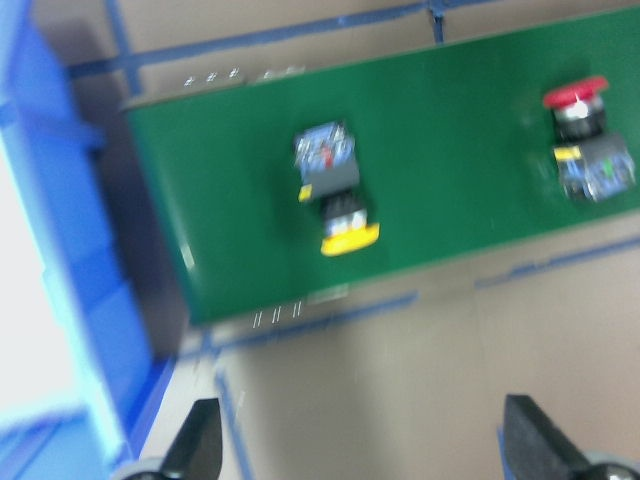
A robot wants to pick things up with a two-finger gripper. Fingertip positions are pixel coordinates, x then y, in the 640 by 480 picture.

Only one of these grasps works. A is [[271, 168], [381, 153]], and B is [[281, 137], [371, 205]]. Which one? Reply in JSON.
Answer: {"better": "A", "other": "slips"}

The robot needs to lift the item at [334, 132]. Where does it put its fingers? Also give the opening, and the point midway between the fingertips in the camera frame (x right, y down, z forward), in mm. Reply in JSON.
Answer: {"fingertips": [[279, 211], [383, 172]], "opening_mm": 79, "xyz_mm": [6, -34, 329]}

